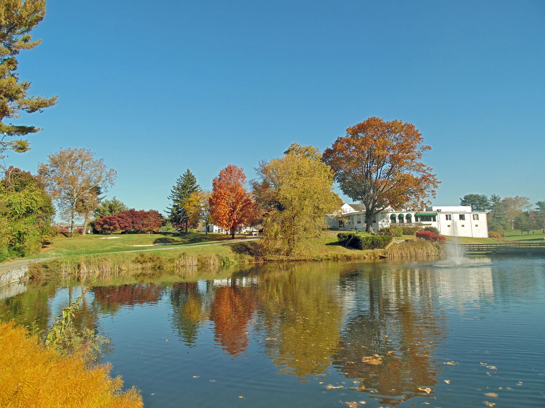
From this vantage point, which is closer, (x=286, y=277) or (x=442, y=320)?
(x=442, y=320)

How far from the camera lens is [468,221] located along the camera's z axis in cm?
6981

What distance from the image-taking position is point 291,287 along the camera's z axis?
74.8ft

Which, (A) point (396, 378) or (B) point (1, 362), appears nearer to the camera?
(B) point (1, 362)

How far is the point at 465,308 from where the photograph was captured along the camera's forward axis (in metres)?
15.3

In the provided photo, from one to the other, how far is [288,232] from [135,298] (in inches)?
925

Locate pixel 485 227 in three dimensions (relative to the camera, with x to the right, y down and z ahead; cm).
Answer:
(4273, 475, 7038)

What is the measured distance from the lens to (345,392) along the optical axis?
7457 millimetres

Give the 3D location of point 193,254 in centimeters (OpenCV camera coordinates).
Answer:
(-874, 558, 3869)

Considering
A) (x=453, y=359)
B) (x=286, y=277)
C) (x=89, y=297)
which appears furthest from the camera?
(x=286, y=277)

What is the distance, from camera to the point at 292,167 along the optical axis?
43.3m

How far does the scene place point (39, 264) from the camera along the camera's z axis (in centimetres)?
2969

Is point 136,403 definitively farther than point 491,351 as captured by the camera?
No

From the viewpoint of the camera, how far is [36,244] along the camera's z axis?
36344 mm

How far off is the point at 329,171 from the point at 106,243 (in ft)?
106

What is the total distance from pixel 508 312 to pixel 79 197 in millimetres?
60764

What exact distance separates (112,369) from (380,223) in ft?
213

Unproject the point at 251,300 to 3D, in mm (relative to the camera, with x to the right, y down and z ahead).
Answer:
(-1092, 5075, 18391)

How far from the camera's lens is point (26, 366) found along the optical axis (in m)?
5.51

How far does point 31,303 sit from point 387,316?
708 inches

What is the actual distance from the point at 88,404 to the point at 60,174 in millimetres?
60785

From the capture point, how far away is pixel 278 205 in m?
53.4

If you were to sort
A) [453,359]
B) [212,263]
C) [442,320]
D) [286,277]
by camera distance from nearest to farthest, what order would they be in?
[453,359]
[442,320]
[286,277]
[212,263]
